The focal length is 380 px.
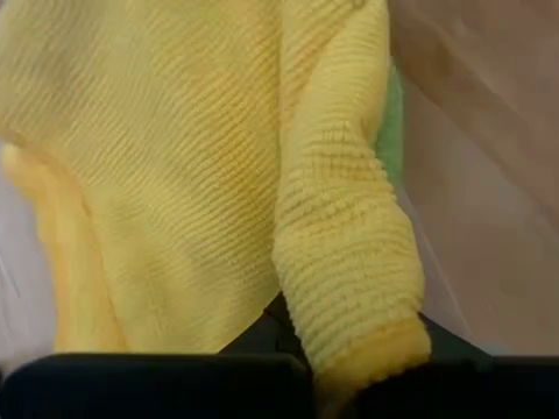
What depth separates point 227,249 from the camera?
0.13 meters

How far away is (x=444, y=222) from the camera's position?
0.372ft

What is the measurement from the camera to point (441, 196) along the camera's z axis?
4.51 inches

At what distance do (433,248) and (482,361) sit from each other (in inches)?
3.23

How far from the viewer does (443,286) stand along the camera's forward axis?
0.11 m

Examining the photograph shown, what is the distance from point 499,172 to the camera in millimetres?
107

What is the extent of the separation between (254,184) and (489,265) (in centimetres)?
7.5

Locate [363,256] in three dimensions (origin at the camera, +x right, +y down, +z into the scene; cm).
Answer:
(1.5, 0.9, 6.8)

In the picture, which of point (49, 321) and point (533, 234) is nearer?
point (533, 234)

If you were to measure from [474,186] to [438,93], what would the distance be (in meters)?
0.03

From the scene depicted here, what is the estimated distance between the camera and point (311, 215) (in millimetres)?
73

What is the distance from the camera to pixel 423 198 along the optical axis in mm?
117

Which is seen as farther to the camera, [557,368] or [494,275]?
[494,275]

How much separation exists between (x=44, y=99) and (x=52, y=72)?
11 mm

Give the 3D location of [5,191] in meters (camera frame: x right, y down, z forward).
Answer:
(-0.173, -0.011, 0.243)

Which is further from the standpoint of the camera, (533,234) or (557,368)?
(533,234)

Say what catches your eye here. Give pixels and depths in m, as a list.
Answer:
- yellow towel (189,175): 0.132 m

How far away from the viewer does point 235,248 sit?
0.13 meters
